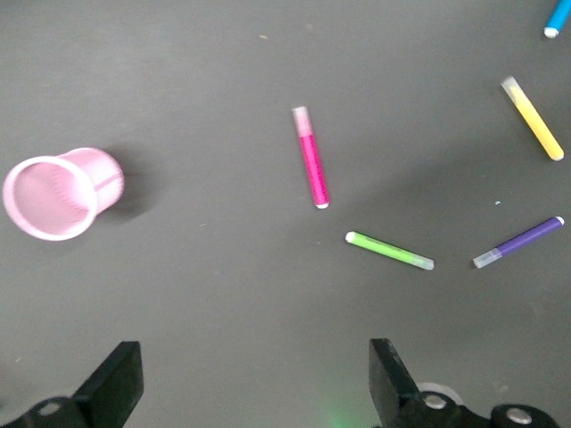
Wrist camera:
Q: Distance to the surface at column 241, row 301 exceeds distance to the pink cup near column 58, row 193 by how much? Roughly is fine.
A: about 0.08 meters
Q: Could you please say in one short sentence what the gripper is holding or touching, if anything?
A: The gripper isn't holding or touching anything.
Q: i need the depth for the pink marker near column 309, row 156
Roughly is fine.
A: about 0.49 meters
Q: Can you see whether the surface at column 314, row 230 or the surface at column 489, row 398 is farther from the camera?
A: the surface at column 489, row 398
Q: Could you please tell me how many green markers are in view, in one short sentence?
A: There is one green marker in view.
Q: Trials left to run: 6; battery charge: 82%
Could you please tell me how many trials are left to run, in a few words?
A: 6 trials left
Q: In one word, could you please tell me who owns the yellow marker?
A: Unknown
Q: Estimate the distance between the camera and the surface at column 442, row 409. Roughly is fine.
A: about 0.10 meters
